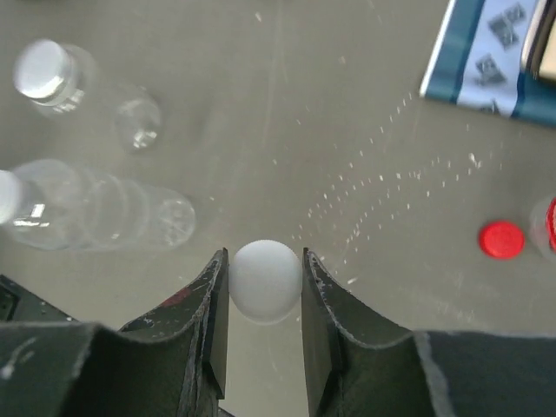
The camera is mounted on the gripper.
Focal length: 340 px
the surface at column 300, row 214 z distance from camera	34.0 centimetres
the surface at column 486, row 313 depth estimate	28.8 centimetres
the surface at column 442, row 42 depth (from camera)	32.2 centimetres
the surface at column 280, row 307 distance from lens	13.2 centimetres
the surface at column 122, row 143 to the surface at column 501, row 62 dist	40.7 centimetres
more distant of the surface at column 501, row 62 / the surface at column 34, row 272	The surface at column 34, row 272
